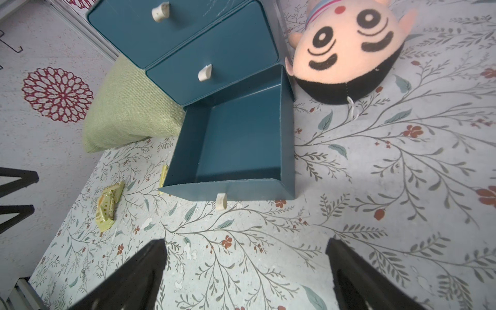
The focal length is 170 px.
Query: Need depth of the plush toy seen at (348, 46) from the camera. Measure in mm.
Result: 181 millimeters
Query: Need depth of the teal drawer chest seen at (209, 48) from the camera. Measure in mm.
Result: 219 millimeters
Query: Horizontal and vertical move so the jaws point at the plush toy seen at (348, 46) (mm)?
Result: 106 millimeters to the right, 99 millimeters up
